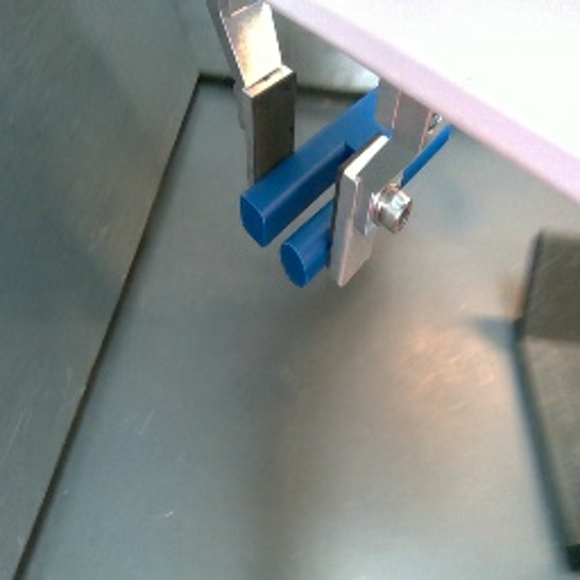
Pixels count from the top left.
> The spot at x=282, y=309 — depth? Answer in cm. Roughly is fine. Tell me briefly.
Close to 19 centimeters.
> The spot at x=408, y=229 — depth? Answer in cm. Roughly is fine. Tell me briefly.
Close to 22 centimeters.
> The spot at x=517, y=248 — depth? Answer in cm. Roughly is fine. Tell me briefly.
Close to 21 centimeters.
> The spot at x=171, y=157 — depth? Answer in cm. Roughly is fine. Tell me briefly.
Close to 24 centimeters.
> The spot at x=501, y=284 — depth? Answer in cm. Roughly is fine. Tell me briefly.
Close to 20 centimeters.
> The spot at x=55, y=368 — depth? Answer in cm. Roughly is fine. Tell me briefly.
Close to 15 centimeters.
